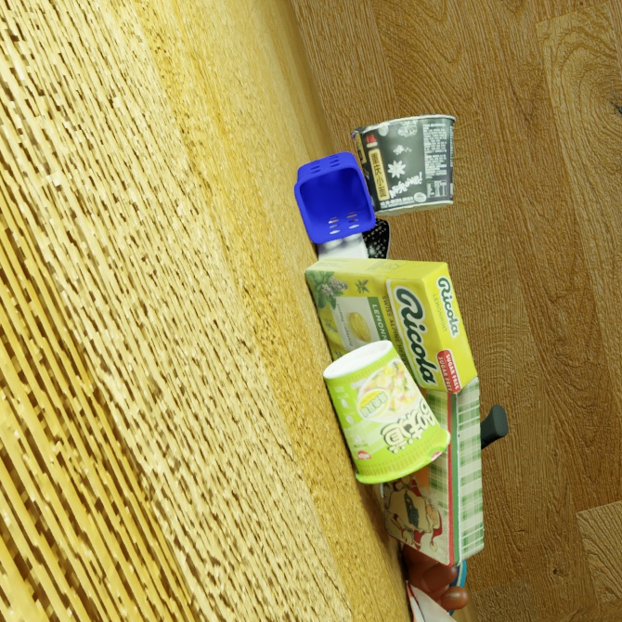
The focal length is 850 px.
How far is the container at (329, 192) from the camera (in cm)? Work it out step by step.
Edge pixels: (320, 158), (346, 236)
Physical size ~ 10.4 cm
Size in pixels = sqrt((346 - 320)**2 + (236 - 158)**2) = 82 px
Distance = focal length * physical size / size in pixels = 850 * 10.4 / 82 = 107.8 cm
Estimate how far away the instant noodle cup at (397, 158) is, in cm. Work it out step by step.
Edge pixels: (351, 135), (453, 135)
Physical size ~ 13.3 cm
Size in pixels = 453 - 351 = 102 px
Distance = focal length * physical size / size in pixels = 850 * 13.3 / 102 = 110.8 cm
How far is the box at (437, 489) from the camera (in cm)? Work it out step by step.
Edge pixels: (432, 390), (439, 562)
Physical size ~ 18.1 cm
Size in pixels = sqrt((439 - 432)**2 + (562 - 390)**2) = 172 px
Distance = focal length * physical size / size in pixels = 850 * 18.1 / 172 = 89.4 cm
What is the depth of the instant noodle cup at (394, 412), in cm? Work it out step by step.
Edge pixels: (357, 348), (411, 473)
Physical size ~ 12.8 cm
Size in pixels = sqrt((411 - 357)**2 + (473 - 348)**2) = 136 px
Distance = focal length * physical size / size in pixels = 850 * 12.8 / 136 = 80.0 cm
